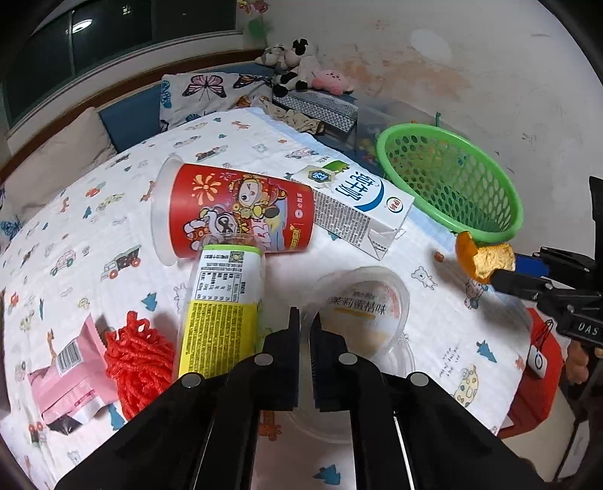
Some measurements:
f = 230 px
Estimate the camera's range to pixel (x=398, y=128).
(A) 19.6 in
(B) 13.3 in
B
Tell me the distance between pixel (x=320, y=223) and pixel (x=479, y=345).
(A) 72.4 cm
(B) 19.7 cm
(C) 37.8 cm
B
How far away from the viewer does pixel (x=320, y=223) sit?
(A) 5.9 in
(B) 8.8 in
B
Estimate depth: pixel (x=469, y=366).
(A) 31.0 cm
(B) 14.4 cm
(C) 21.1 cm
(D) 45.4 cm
B
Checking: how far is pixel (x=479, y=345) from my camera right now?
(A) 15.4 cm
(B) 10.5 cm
A
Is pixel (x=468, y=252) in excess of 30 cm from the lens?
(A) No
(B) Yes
A
